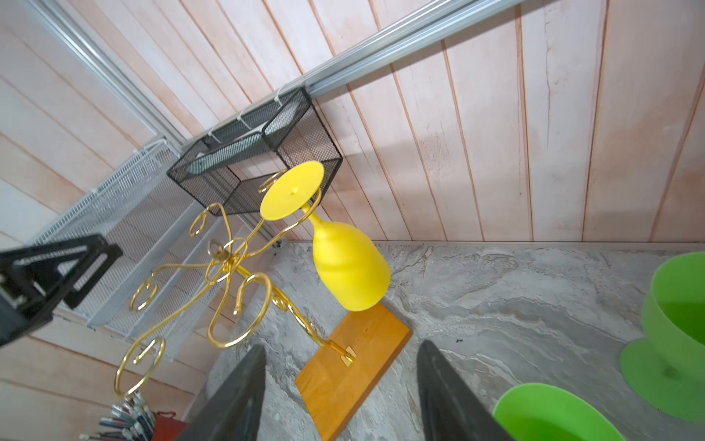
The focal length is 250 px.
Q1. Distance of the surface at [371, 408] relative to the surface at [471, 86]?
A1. around 47.4 cm

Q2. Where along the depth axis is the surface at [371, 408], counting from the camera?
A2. around 39.8 cm

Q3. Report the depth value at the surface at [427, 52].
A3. around 32.0 cm

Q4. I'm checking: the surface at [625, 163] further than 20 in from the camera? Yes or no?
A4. no

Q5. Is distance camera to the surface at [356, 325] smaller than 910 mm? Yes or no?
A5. yes

